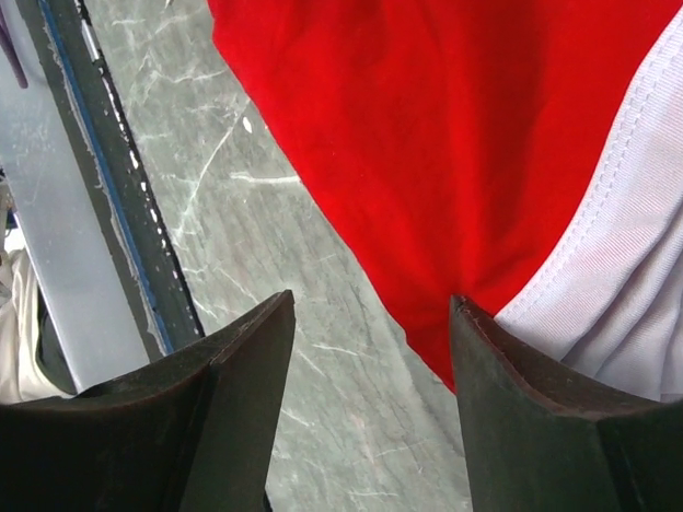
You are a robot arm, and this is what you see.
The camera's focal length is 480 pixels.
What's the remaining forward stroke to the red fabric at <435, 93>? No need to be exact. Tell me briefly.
Something like 33 millimeters.
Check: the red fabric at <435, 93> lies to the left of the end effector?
No.
